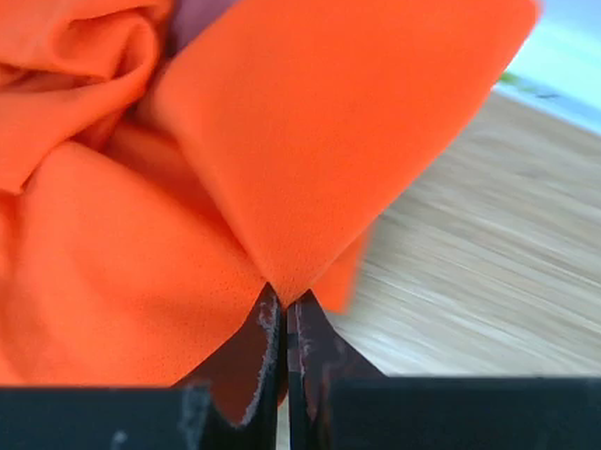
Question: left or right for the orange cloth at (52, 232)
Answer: left

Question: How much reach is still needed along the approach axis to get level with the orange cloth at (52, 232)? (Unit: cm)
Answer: 5.7 cm

